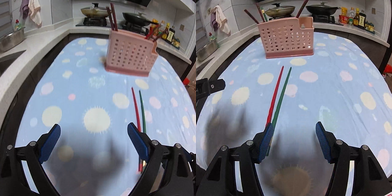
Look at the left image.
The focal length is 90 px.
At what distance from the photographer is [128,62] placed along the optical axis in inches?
11.42

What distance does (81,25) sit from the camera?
61.3 cm

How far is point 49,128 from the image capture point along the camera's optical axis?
0.180 metres

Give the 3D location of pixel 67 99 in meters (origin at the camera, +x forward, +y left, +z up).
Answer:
(0.230, 0.080, -0.005)

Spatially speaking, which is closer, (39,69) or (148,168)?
(148,168)

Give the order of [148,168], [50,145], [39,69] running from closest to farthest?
[148,168] < [50,145] < [39,69]

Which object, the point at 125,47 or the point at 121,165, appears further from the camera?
the point at 125,47

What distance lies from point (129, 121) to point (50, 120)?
18.8 centimetres

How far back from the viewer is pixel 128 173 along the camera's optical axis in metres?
0.138

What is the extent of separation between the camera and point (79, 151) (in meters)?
0.163

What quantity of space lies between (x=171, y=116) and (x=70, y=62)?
0.412 metres

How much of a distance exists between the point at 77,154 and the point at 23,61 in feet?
1.134

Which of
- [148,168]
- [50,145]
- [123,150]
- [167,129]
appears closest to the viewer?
[148,168]

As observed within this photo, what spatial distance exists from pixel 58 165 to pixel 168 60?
1105mm

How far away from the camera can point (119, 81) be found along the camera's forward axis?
29.3cm

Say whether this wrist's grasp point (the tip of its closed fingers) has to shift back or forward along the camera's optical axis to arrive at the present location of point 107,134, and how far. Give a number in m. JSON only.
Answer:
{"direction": "forward", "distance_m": 0.061}

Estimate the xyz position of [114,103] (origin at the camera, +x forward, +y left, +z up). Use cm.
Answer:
(24.0, -4.4, -1.5)

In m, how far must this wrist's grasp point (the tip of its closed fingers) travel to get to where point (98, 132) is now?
0.074

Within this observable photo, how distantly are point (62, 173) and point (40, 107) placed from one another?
0.170 meters

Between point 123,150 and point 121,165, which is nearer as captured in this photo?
point 121,165

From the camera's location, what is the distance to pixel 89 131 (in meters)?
0.191

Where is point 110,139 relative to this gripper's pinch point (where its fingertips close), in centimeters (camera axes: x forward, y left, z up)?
(5.5, -3.4, -5.4)

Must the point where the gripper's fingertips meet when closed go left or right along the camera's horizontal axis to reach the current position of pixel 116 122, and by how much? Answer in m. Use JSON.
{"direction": "right", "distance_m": 0.052}

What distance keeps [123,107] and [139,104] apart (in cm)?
5.1

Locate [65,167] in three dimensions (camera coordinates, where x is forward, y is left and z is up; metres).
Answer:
(0.138, 0.062, -0.138)

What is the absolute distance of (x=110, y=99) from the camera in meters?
0.248

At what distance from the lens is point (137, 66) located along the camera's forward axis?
297 mm
